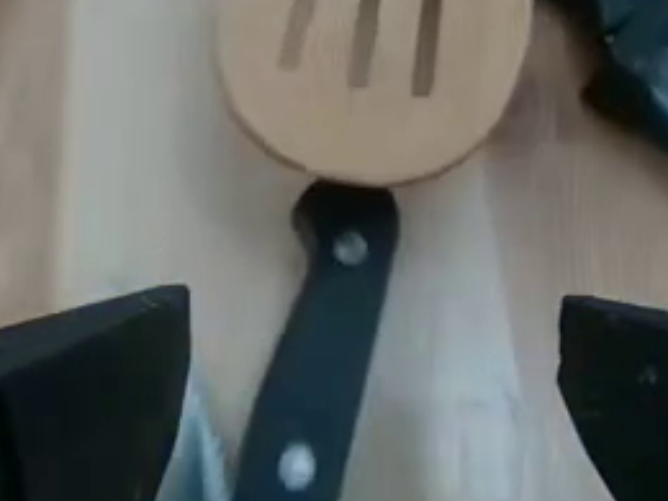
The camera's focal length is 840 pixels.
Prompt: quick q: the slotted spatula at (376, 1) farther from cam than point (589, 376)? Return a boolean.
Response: True

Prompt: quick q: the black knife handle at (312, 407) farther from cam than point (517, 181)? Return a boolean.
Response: False

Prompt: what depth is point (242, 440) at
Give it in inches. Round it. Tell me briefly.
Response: Point (242, 440) sits 5 inches from the camera.

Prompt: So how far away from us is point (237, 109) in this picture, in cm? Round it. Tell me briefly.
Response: Looking through the camera, point (237, 109) is about 14 centimetres away.

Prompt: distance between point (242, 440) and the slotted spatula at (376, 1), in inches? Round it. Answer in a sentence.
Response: A straight line from point (242, 440) to the slotted spatula at (376, 1) would be 3 inches long.

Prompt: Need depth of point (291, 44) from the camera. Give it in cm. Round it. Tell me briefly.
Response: Point (291, 44) sits 15 centimetres from the camera.

